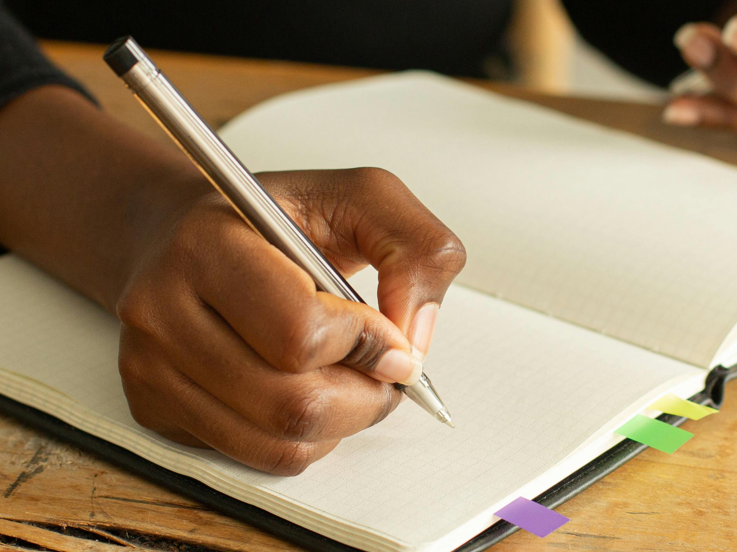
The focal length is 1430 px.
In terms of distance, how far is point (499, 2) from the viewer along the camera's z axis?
1.32 m

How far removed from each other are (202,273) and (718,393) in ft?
0.73

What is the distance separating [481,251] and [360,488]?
20cm

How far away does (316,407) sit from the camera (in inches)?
19.6

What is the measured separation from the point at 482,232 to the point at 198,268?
21 centimetres

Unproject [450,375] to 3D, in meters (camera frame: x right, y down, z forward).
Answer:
(0.03, 0.04, 0.59)

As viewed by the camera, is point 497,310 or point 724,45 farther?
point 724,45

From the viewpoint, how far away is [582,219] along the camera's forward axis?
2.29 feet

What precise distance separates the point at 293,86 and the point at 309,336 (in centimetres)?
50

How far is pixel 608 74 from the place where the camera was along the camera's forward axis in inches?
121

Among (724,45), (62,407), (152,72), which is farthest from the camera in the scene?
(724,45)

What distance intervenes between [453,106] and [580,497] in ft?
1.22

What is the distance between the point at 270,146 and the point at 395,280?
284 mm

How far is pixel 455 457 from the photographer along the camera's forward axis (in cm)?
53

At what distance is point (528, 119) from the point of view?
84 cm

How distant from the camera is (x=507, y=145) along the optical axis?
795mm

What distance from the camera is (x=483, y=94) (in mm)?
890

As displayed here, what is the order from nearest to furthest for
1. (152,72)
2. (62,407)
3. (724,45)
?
(152,72) → (62,407) → (724,45)

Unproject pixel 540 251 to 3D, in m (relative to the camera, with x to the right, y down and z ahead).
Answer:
(0.08, -0.01, 0.68)

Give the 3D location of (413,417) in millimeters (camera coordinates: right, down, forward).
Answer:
(18, 55, 561)

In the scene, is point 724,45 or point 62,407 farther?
point 724,45

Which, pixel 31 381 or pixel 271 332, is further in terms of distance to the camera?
pixel 31 381

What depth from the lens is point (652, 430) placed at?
0.55 meters
